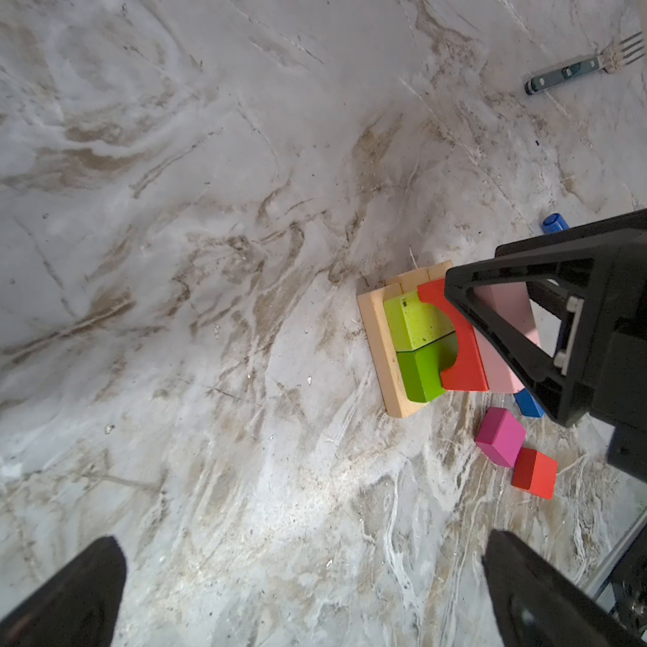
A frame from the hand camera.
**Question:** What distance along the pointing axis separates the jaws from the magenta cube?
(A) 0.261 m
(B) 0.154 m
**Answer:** B

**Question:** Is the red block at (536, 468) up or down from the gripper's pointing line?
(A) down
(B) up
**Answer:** A

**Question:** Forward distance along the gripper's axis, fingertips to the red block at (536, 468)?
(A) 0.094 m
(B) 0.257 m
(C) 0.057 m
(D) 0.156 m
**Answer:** D

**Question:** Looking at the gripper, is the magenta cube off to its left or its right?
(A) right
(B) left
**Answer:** A

